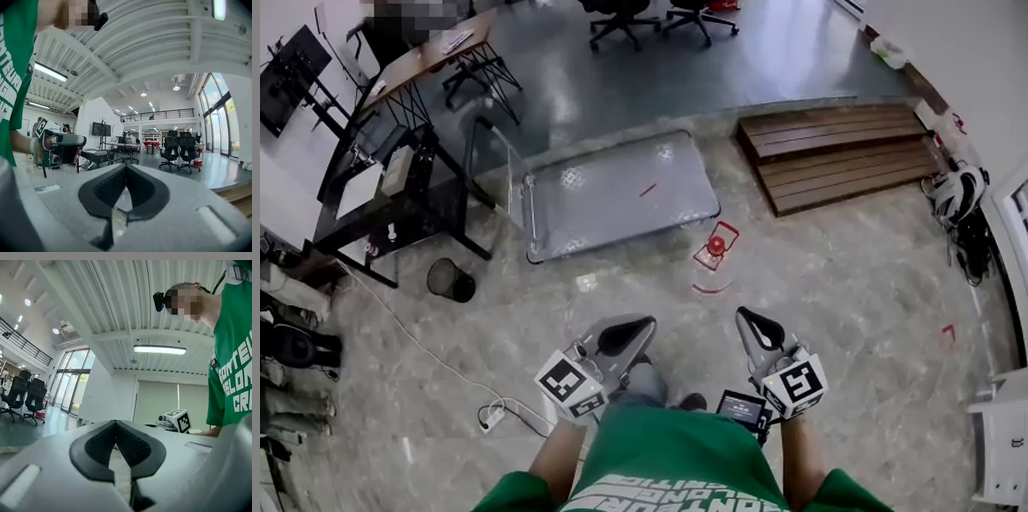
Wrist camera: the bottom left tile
Who's farther from the camera here, point [61, 418] or point [50, 362]?
Point [50, 362].
Compute the depth of point [153, 412] in camera coordinates.
2.9 m.
Who's farther from the camera here, point [166, 384] or point [55, 360]?
Point [55, 360].
Given point [72, 398] and point [76, 342], return the one farther from the camera.
Point [76, 342].
distance point [50, 362] and point [72, 398]
4.3 m.
